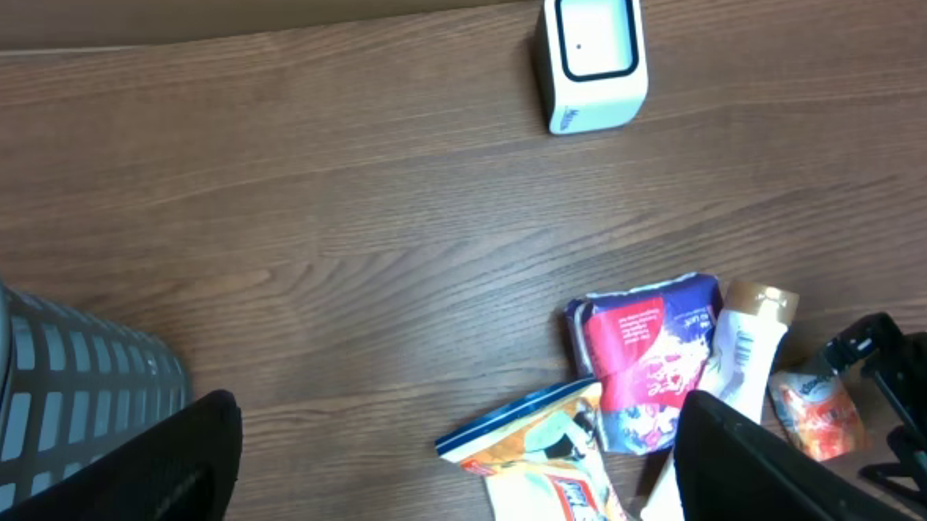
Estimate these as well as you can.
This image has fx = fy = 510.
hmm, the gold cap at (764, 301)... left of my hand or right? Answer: Right
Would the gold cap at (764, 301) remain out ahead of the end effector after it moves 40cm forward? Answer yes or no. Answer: No
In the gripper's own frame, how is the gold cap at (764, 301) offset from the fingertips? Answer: 24.0cm right, 14.0cm down, 25.6cm forward
